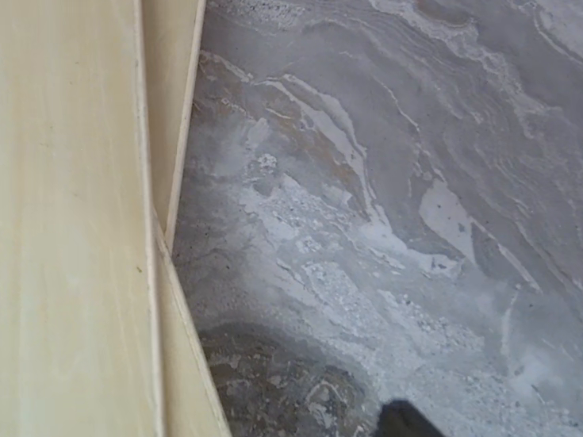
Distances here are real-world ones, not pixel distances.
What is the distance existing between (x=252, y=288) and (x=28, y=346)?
111 mm

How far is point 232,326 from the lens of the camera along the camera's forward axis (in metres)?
0.272

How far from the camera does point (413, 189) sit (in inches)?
11.45

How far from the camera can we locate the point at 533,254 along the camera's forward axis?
0.953ft

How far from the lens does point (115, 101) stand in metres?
0.225

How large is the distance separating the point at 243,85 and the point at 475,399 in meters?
0.176

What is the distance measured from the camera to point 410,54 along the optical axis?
303 mm

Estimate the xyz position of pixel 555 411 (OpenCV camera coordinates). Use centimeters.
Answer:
(10.7, 7.4, 28.0)

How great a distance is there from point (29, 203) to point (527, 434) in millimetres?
236

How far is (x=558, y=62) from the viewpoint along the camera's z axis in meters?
0.307

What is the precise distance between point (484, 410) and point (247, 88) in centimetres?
17.8

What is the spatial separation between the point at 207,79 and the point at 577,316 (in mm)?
202

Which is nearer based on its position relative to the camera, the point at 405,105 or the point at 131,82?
the point at 131,82

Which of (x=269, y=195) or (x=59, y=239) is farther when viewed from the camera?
(x=269, y=195)

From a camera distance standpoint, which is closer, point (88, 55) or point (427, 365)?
point (88, 55)

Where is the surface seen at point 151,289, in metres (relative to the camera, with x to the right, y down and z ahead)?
(-0.056, 0.026, 0.209)

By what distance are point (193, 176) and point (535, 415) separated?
181 millimetres

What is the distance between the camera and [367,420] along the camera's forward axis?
27.3 centimetres

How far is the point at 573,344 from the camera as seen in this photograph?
0.285 meters

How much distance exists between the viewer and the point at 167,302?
21.0cm

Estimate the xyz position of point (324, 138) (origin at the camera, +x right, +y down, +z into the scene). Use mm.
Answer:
(15, -41, 292)
